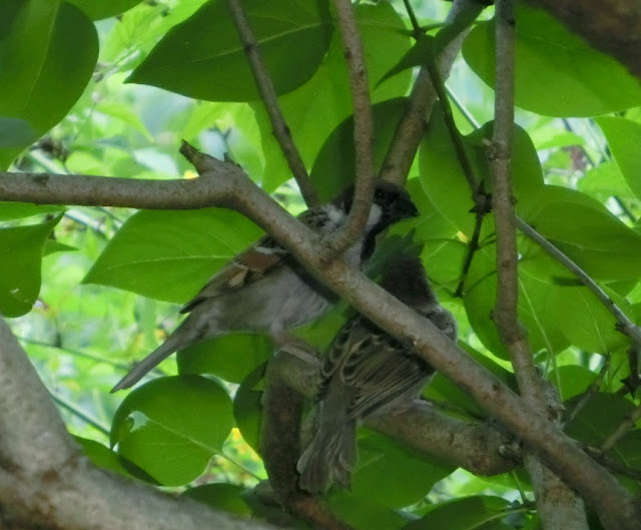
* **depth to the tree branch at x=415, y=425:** 48 cm
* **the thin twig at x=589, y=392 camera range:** 46 cm
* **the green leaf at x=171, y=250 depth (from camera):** 51 cm
